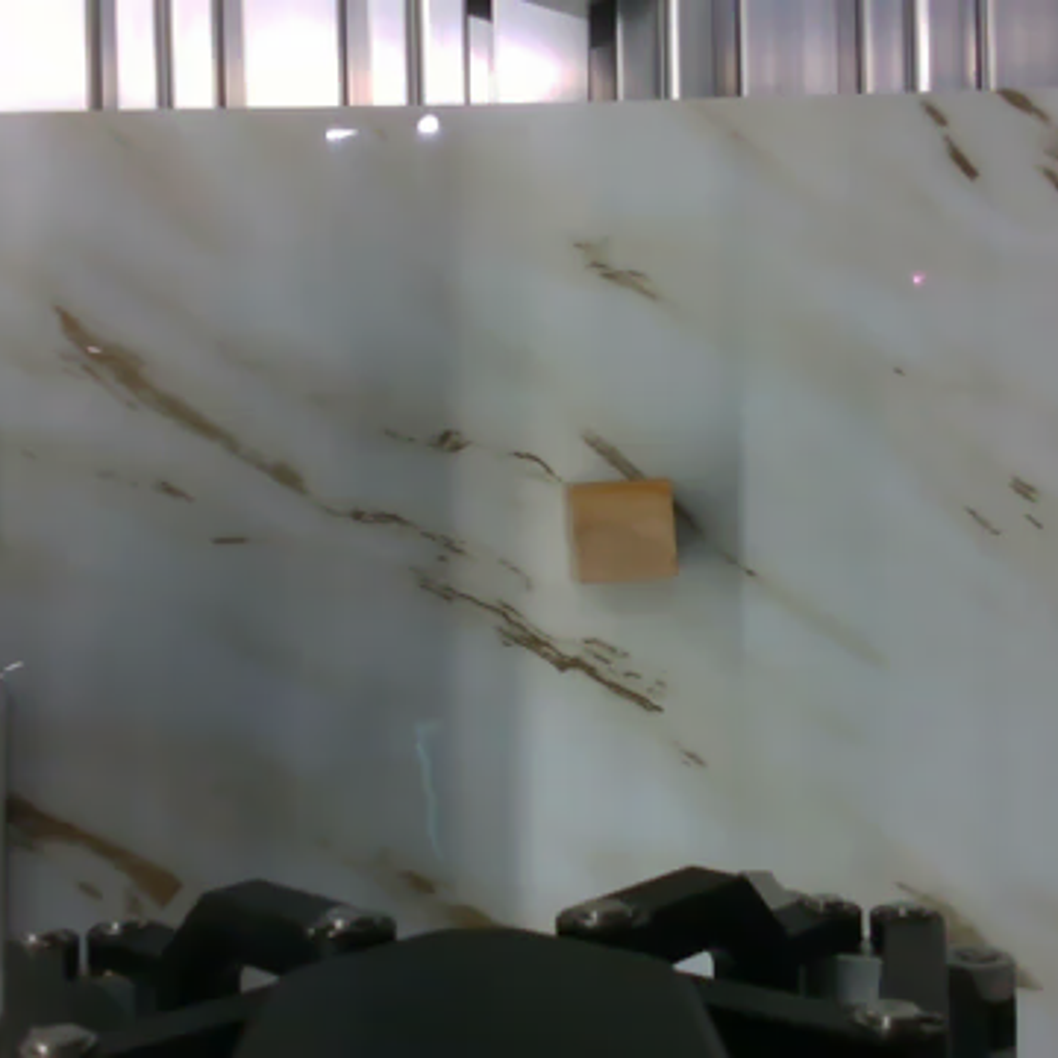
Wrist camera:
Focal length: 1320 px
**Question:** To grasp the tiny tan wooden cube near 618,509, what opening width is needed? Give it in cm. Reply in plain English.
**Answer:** About 3.2 centimeters.

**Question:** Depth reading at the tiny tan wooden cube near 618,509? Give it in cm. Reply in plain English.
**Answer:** Depth: 39.8 centimeters.

